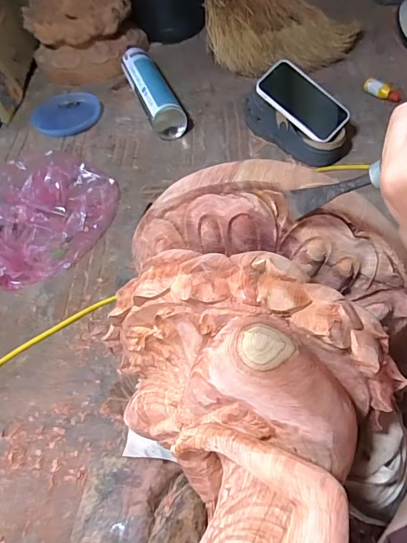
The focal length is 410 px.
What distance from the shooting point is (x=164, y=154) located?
775 millimetres

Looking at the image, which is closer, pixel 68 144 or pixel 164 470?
pixel 164 470

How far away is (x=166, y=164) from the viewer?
2.472ft

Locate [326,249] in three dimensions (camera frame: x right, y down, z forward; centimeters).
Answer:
(9.0, -1.6, 29.1)

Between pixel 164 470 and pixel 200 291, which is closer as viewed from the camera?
pixel 200 291

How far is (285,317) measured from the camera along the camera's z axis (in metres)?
0.250

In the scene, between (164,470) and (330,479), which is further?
(164,470)

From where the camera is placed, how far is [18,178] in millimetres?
682

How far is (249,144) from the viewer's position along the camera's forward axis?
29.00 inches

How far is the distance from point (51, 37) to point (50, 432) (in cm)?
81.5

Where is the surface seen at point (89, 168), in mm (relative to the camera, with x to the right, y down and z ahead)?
(-194, -175, 723)

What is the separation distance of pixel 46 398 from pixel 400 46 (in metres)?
0.967

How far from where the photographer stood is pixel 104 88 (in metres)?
0.934

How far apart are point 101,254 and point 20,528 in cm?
36.1

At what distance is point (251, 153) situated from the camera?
0.727 metres

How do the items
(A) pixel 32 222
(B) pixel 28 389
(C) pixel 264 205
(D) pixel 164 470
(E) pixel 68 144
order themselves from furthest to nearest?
(E) pixel 68 144 → (A) pixel 32 222 → (B) pixel 28 389 → (D) pixel 164 470 → (C) pixel 264 205

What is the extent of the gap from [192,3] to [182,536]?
1.036 m

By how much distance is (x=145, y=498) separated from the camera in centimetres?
33.6

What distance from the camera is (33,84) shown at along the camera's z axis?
97.3 centimetres

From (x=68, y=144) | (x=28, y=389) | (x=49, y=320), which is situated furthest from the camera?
(x=68, y=144)

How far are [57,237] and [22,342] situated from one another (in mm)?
181

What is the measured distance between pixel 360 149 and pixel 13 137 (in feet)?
2.240

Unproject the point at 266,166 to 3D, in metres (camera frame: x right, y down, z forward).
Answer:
(0.048, -0.078, 0.307)
